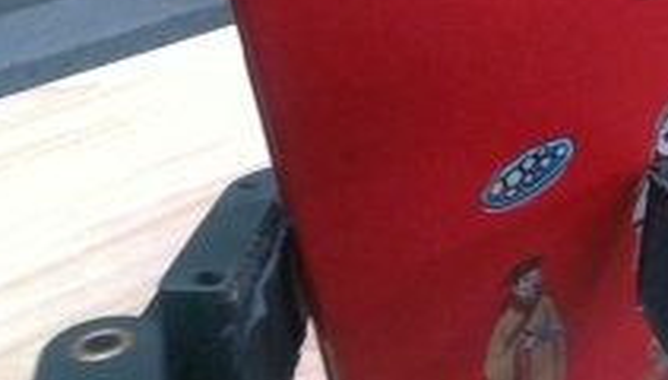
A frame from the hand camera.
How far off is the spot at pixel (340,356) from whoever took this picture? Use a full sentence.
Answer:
From the lens, the spot at pixel (340,356) is about 3.4 inches away.
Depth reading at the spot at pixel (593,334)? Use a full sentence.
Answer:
The spot at pixel (593,334) lies at roughly 4.5 inches from the camera.
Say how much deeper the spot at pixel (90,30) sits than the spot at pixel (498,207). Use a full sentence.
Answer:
How much farther the spot at pixel (90,30) is than the spot at pixel (498,207) from the camera: 55.8 inches.
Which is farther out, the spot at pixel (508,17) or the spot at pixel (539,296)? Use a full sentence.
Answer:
Ranking the spot at pixel (508,17) and the spot at pixel (539,296) by depth, the farther comes out as the spot at pixel (539,296).
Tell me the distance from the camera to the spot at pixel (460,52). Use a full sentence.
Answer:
The spot at pixel (460,52) lies at roughly 2.8 inches from the camera.
